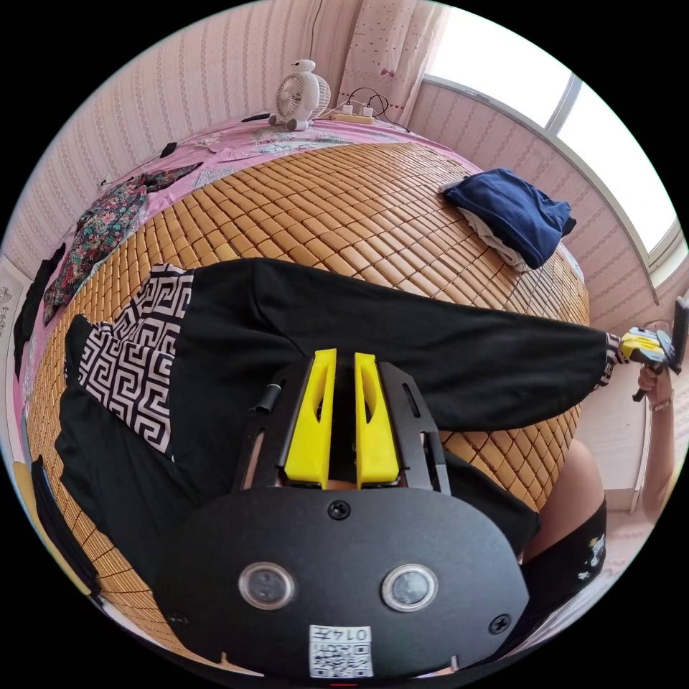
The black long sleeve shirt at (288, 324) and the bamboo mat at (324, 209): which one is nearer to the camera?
the black long sleeve shirt
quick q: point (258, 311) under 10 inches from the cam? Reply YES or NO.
YES
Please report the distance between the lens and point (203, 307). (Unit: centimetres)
20.5 centimetres
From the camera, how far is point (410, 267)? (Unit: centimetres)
27.2 centimetres
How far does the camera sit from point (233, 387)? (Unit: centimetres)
18.4 centimetres
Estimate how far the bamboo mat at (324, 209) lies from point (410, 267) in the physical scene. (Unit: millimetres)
180 millimetres
